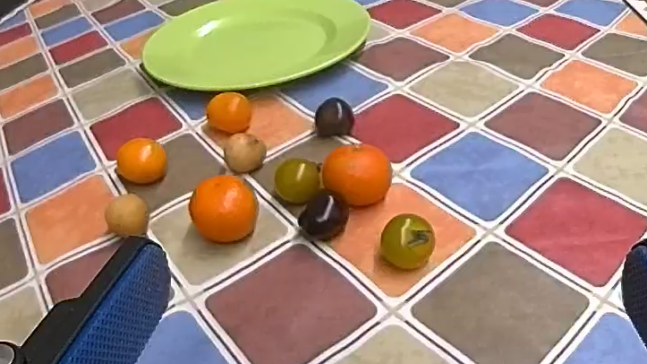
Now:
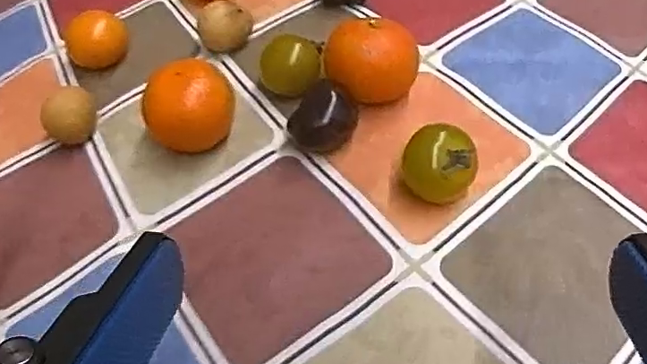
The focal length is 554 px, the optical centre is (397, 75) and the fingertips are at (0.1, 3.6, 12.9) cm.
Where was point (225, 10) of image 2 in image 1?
[245, 141]
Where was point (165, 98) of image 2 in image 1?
[207, 203]
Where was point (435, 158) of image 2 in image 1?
[403, 236]
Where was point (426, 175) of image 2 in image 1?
[397, 249]
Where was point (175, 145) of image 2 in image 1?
[215, 237]
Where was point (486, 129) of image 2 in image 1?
[442, 220]
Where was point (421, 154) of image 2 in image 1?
[393, 235]
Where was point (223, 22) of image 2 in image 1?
[244, 150]
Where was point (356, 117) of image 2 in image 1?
[347, 215]
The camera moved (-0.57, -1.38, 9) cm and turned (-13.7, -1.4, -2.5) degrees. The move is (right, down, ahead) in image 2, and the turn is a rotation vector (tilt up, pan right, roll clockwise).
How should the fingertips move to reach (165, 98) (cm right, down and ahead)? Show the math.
Match in image 1: (207, 203)
Lens distortion: significant, but it mostly cancels in the depth
Without the rotation = (207, 203) rotated by (13.7, 1.4, 2.5) degrees = (224, 60)
Parallax in x = 224 - 165 = 59 px
Pixels from centre = 224 - 397 = -173 px
Depth = (focal length * move right - pixels from centre * move ahead) / parallax = (554 * (-0.57) - (-173) * 9) / 59 = (-315.78 - (-1557)) / 59 = 1241.22 / 59 = 21.0 cm
Right of the camera ≈ -9.4 cm
Down from the camera ≈ 0.9 cm
Offset = (right, down, depth) - fingertips = (-9.4, 0.9, 21.0) - (0.1, 3.6, 12.9) = (-9.5, -2.7, 8.1) cm
Is that point where the fingertips would close? no
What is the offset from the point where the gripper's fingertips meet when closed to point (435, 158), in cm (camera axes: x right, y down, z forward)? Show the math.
Match in image 1: (403, 236)
Lens distortion: too large to triangulate
Depth ≈ 19.2 cm
Right of the camera = (x - centre x) * depth / focal length = (435 - 397) * 19.2 / 554 = 1.3 cm
Down from the camera = (y - centre y) * depth / focal length = (158 - 75) * 19.2 / 554 = 2.9 cm
Offset = (right, down, depth) - fingertips = (1.3, 2.9, 19.2) - (0.1, 3.6, 12.9) = (1.2, -0.7, 6.3) cm
Is that point where the fingertips would close? no
